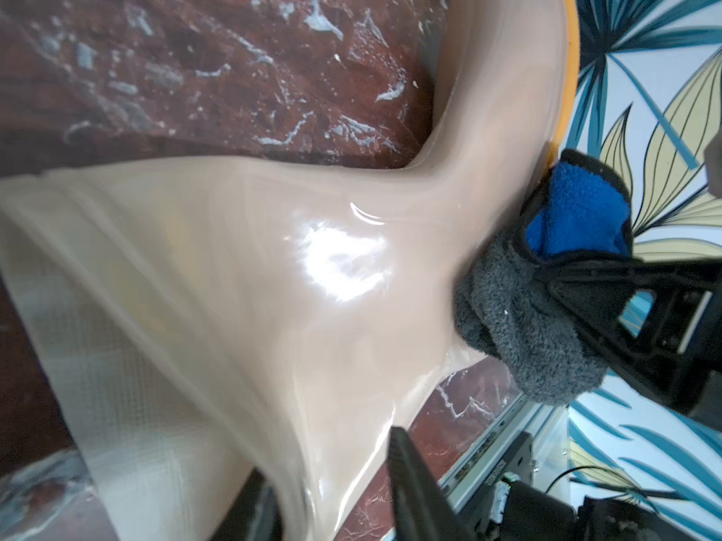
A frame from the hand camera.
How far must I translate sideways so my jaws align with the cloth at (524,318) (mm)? right: 108 millimetres
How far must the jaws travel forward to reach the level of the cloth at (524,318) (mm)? roughly 82 millimetres
